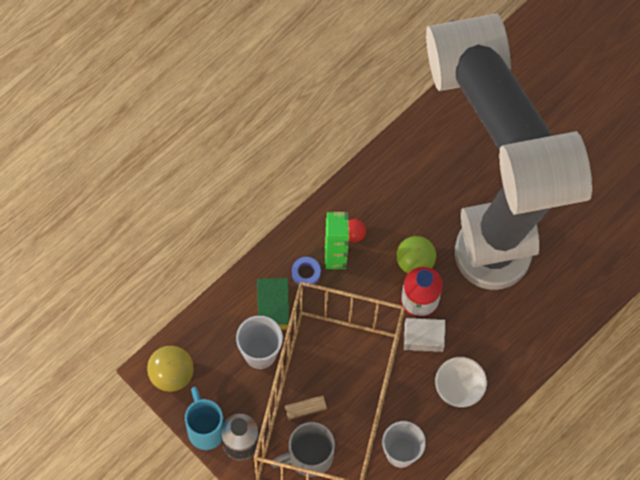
Q1. From the viewpoint of this shot, is the block at x=305, y=407 under 9 m away?
A1. yes

Q2. Estimate depth: the mug at x=204, y=422. (in metres)
A2. 3.62 m

Q3. checking depth order, the surface at x=469, y=204 or the surface at x=112, y=47 nearer the camera?
A3. the surface at x=469, y=204

Q4. What's the depth to the cup at x=403, y=443 (metres)?
A4. 3.61 m

Q5. Depth-wise, which is further back, the bottle at x=421, y=292 or the surface at x=158, y=311?
A5. the surface at x=158, y=311

